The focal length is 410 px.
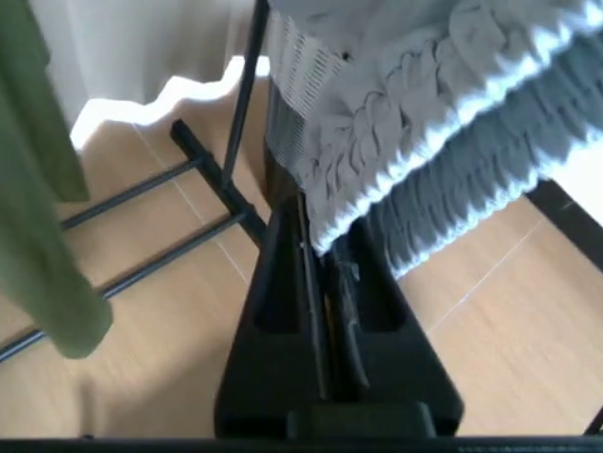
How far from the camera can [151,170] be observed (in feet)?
2.64

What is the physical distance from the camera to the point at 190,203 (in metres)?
0.81

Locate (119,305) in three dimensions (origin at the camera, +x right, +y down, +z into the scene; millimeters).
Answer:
(-318, 137, 698)

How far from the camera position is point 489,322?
915 mm

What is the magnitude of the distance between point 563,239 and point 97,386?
114.1cm

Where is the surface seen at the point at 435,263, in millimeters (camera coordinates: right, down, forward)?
(299, 83, 938)

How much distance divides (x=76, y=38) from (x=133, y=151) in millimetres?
242

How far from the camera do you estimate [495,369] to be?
87.2cm

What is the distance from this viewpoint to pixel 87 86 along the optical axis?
694mm

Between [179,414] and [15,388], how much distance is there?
25.1 centimetres

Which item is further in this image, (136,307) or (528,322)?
(528,322)

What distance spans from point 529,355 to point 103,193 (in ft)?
3.12

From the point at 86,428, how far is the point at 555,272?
3.532 feet

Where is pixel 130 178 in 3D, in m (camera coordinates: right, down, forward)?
(-0.336, -0.095, 0.784)

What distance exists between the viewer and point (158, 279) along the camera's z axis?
2.401 ft

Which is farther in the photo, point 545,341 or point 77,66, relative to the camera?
point 545,341

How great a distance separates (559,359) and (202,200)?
0.86 meters

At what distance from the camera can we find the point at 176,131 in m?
0.84

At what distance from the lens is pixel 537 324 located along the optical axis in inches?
37.69

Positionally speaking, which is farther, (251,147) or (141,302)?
(251,147)

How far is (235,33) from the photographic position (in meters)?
0.82
